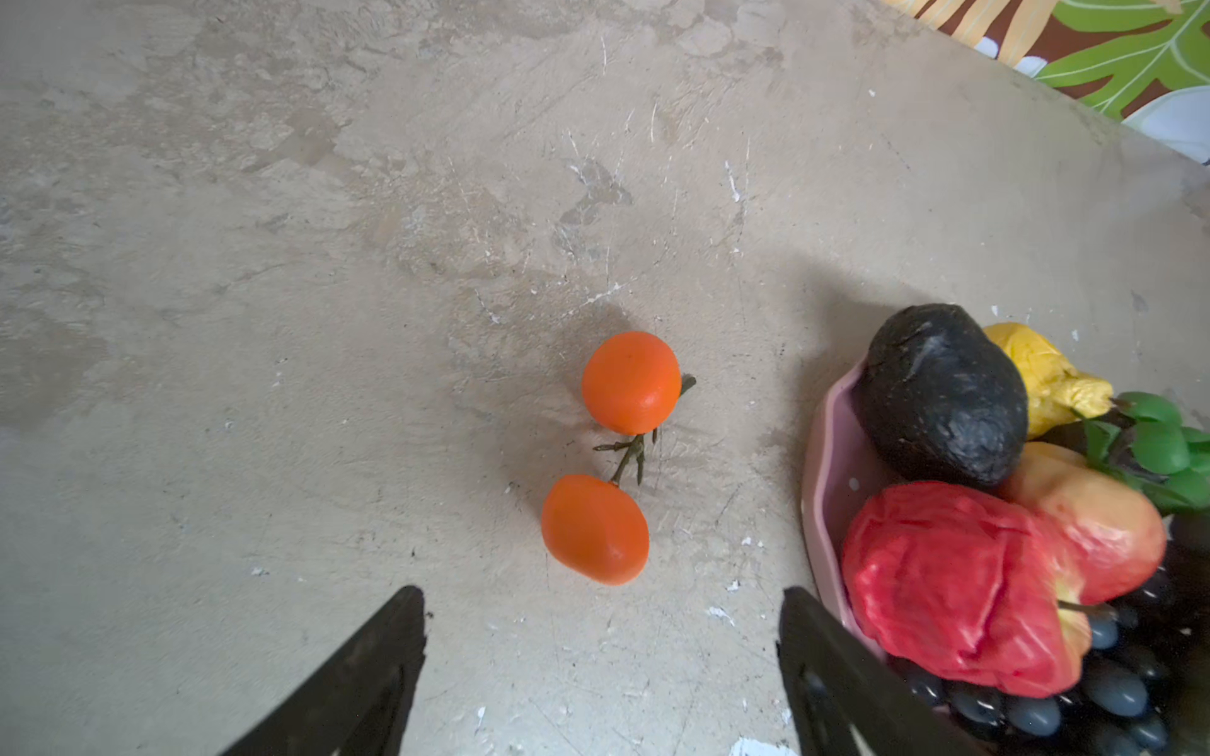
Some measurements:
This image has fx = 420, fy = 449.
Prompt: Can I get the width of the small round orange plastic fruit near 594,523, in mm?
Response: 42 millimeters

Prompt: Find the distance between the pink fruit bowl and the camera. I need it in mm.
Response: 210 millimeters

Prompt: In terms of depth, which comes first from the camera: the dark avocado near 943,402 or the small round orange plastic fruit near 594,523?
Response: the small round orange plastic fruit

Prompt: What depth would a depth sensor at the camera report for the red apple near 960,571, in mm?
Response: 144 millimeters

